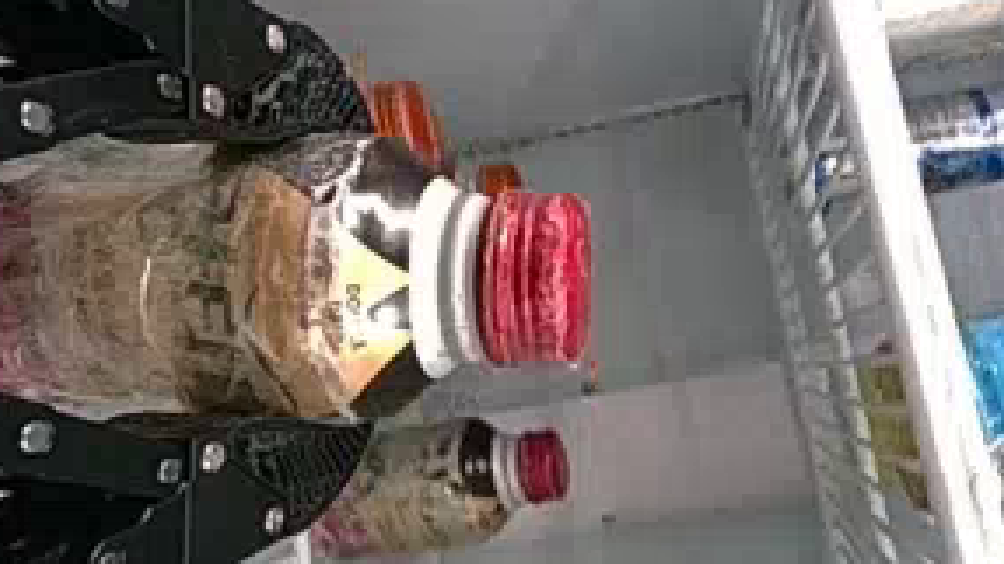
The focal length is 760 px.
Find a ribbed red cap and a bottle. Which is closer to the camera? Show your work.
Ribbed red cap: pixel (536, 236), depth: about 15.9 cm
Bottle: pixel (453, 474), depth: about 37.5 cm
Comparison: 15.9 < 37.5
Answer: ribbed red cap
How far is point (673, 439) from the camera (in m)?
0.530
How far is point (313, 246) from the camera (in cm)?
13.9
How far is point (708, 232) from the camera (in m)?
0.546
